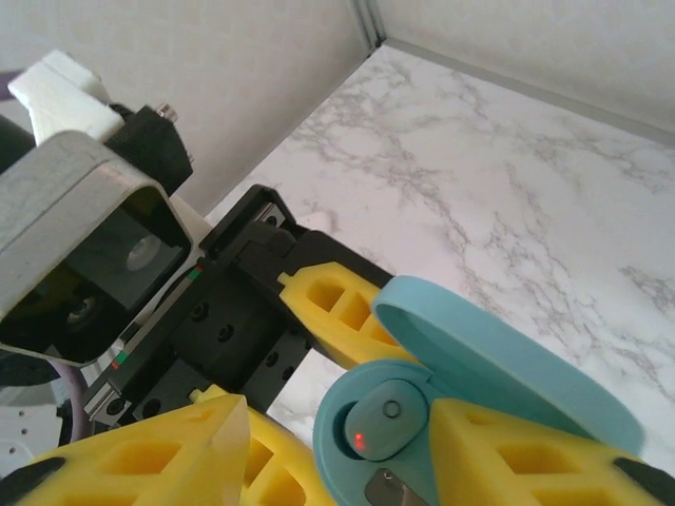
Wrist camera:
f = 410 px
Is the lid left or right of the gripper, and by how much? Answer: 0.032 m to the right.
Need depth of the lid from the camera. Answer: About 0.070 m.
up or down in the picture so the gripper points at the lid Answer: Up.
